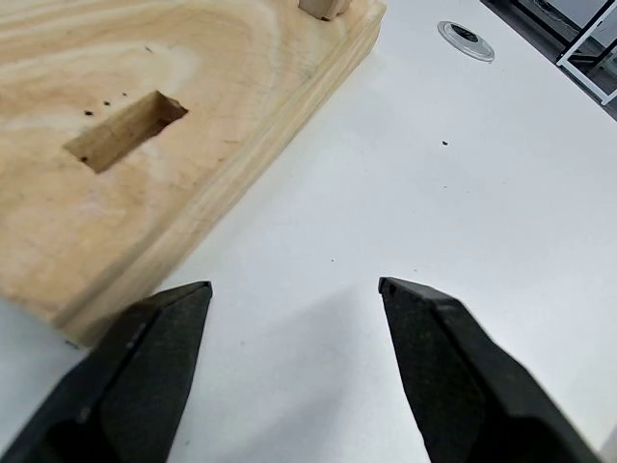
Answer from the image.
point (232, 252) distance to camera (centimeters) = 12.1
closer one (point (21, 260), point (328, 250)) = point (21, 260)
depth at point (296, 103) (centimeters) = 13.2
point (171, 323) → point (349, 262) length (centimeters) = 8.2
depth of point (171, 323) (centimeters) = 7.3
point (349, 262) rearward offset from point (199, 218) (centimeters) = 3.0
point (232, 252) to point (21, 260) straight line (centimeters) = 6.4
